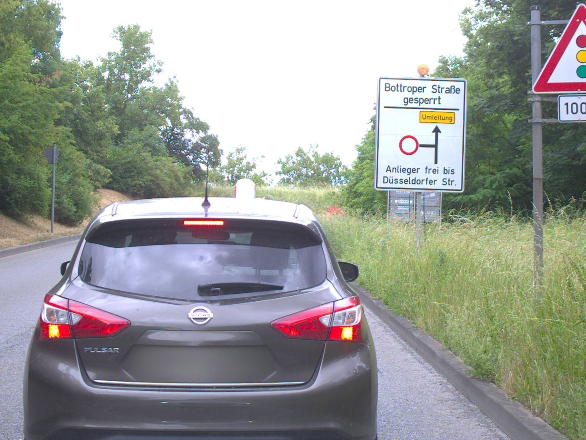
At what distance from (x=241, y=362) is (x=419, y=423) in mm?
3230

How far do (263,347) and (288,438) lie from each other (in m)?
0.43

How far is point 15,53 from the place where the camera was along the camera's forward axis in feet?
123

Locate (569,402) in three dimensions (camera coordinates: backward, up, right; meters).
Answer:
(-7.57, -1.09, 1.66)

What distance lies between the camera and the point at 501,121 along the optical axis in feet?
112

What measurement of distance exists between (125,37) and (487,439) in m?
72.0

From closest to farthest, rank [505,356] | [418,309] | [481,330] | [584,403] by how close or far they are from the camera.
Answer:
1. [584,403]
2. [505,356]
3. [481,330]
4. [418,309]

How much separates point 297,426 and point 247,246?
0.88 metres

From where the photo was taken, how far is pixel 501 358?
9.79m

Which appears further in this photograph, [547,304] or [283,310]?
[547,304]

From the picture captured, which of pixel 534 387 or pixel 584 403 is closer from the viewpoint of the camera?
pixel 584 403

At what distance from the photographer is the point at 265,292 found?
594 cm

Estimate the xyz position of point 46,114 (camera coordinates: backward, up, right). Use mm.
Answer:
(-34611, 2900, -6808)

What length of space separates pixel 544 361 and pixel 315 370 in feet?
10.7

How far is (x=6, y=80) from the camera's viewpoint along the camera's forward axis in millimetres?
34530

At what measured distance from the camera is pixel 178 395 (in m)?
5.74

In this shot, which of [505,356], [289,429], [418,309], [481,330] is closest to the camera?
[289,429]

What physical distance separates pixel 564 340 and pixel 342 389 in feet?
10.7

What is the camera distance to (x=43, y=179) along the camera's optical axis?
42.7m

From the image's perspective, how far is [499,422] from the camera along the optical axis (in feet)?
28.8

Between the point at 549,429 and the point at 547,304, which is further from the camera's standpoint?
the point at 547,304

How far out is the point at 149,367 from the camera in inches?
225

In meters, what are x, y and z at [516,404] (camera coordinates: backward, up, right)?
(-8.54, -1.25, 1.52)
